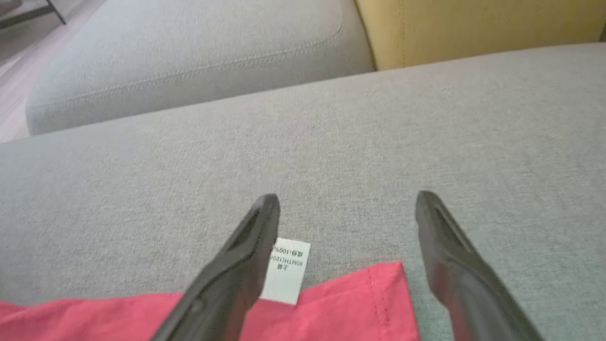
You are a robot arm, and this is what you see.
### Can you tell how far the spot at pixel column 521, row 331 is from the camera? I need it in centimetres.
Approximately 5.7 centimetres

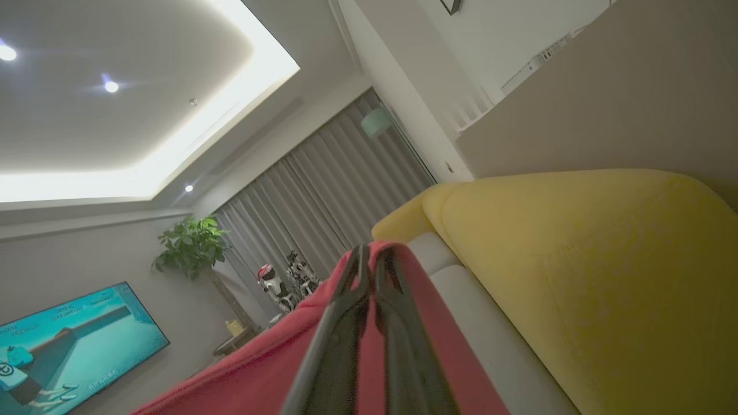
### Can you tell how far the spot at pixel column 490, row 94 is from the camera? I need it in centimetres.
Approximately 146.7 centimetres

